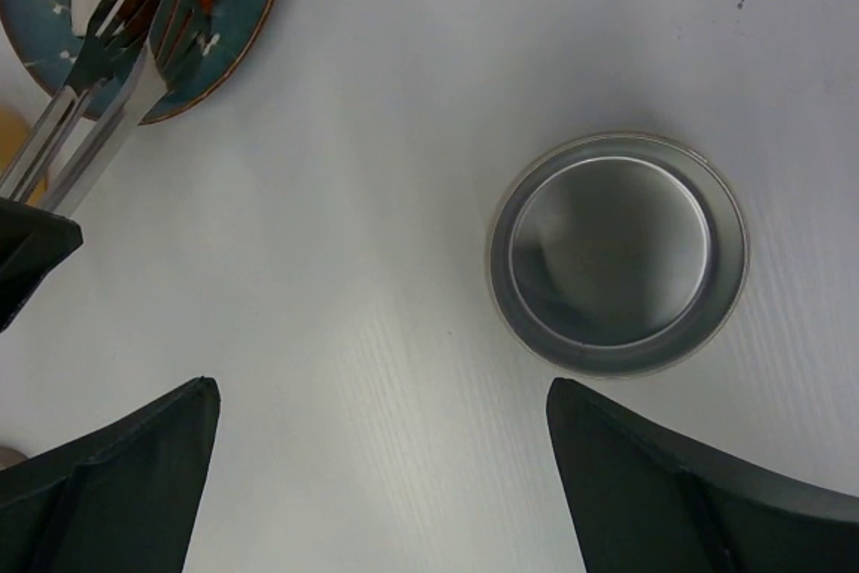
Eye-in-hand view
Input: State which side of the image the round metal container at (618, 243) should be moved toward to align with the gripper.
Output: left
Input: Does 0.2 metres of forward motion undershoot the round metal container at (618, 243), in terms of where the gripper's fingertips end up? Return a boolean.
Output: False
